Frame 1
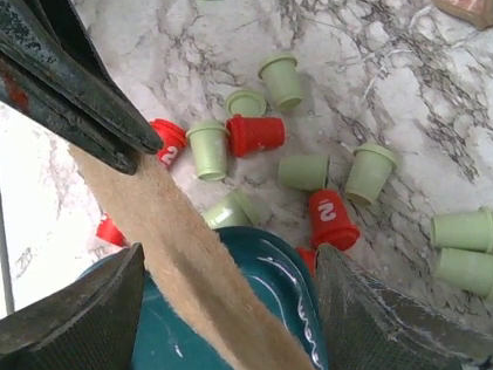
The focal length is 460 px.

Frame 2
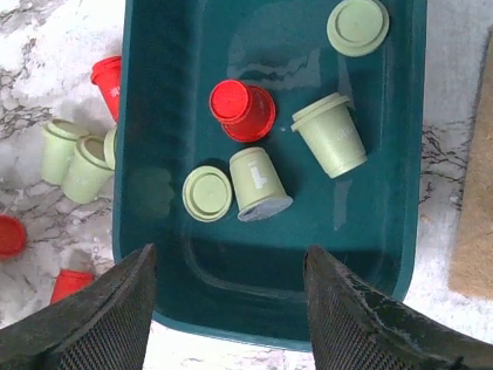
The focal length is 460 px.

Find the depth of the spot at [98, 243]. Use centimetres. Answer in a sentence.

The spot at [98, 243] has a depth from the camera of 34.8cm.

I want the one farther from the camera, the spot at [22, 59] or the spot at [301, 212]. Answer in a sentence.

Measured from the camera, the farther of the spot at [22, 59] and the spot at [301, 212] is the spot at [22, 59].

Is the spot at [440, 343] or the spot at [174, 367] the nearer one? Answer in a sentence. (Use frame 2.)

Between the spot at [440, 343] and the spot at [174, 367], the lens is nearest to the spot at [440, 343].

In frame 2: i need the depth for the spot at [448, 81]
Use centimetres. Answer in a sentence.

The distance between the lens and the spot at [448, 81] is 26.9cm.

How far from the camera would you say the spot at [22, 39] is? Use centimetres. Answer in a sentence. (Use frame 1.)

The estimated depth of the spot at [22, 39] from the camera is 10.4cm.

